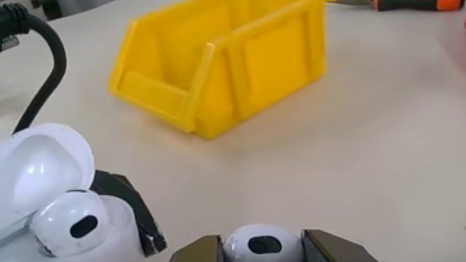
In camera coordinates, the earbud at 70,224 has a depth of 12 centimetres.
